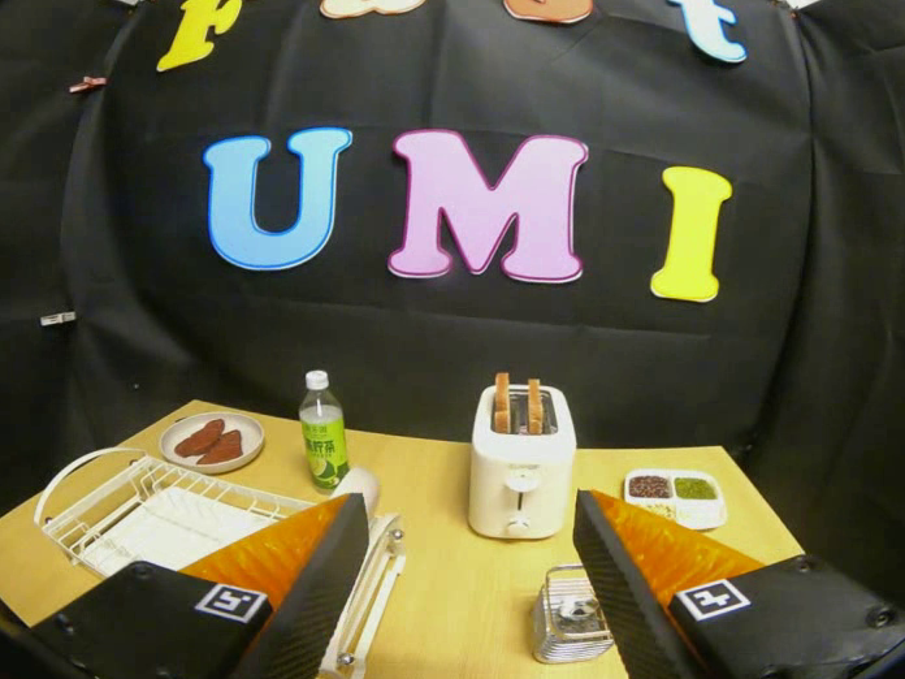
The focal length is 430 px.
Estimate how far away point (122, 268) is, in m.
0.73
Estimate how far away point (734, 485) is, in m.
0.57
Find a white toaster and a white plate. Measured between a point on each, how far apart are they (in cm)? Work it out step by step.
White toaster: pixel (523, 463), depth ≈ 43.4 cm
White plate: pixel (245, 424), depth ≈ 68.4 cm
Difference in the image plane ≈ 48.2 cm
Depth difference = 68.4 - 43.4 = 25.0 cm
Total distance = sqrt(difference in the image plane^2 + depth difference^2) = sqrt(48.2^2 + 25.0^2) = 54.3 cm
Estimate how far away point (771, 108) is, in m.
0.66
